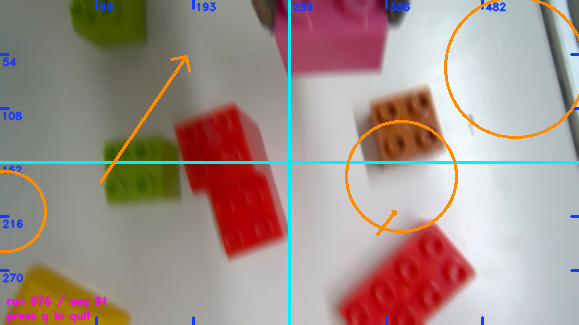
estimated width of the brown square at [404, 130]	3.3 centimeters
